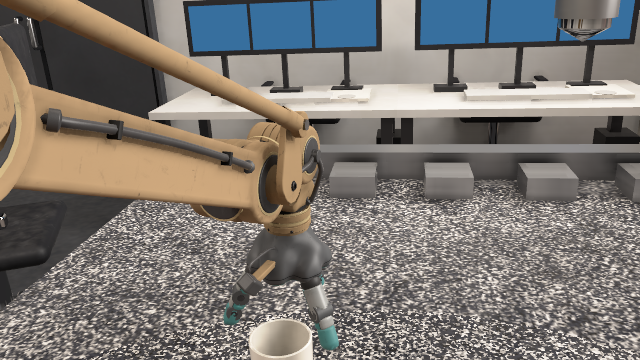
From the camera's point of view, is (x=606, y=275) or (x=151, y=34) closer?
(x=606, y=275)

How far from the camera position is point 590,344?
0.826 metres

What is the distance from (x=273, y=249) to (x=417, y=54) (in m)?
3.273

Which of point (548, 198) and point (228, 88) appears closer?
point (228, 88)

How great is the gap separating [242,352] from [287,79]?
2.441m

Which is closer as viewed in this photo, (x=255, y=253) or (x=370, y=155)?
(x=255, y=253)

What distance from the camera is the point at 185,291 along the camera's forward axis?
1025 mm

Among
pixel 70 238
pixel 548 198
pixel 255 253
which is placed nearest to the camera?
pixel 255 253

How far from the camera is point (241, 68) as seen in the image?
12.829 ft

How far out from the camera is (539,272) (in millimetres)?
1032

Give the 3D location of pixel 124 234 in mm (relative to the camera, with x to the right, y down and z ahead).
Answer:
(-465, 130, 1279)

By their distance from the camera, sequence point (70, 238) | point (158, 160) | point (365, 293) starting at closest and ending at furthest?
point (158, 160), point (365, 293), point (70, 238)

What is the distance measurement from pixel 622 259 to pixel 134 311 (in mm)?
941

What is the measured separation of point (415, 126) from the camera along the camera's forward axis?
3.871 m

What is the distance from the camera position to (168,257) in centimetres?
115.9

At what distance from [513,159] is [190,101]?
6.801 feet

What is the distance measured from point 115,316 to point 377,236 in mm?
566

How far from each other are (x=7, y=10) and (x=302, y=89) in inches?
93.48

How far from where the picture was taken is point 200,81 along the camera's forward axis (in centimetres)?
35.2

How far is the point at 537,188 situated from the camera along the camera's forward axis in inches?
53.06

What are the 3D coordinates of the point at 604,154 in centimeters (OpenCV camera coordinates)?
(76.3, -6.8, 144.2)

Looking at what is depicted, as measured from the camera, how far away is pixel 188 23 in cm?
308.7

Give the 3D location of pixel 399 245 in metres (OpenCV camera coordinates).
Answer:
(0.172, 0.142, 1.163)
